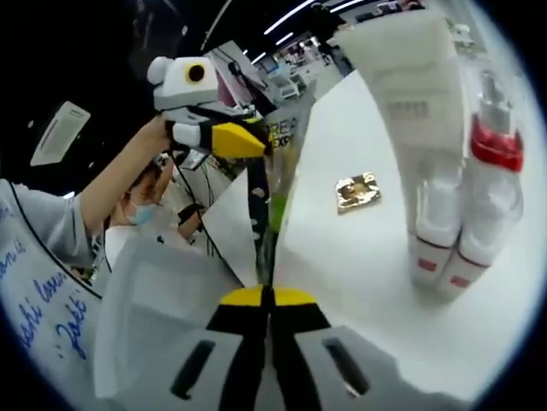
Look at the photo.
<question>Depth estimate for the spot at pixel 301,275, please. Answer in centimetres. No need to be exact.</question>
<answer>20 centimetres</answer>
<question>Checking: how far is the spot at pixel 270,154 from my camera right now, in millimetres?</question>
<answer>144 millimetres</answer>
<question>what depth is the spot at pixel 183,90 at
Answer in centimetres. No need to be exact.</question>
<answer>16 centimetres</answer>
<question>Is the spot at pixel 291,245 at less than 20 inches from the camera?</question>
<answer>Yes</answer>
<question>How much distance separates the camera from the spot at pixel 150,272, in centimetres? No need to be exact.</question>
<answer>21 centimetres</answer>
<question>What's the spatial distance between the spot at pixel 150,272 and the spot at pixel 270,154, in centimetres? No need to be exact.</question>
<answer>23 centimetres</answer>
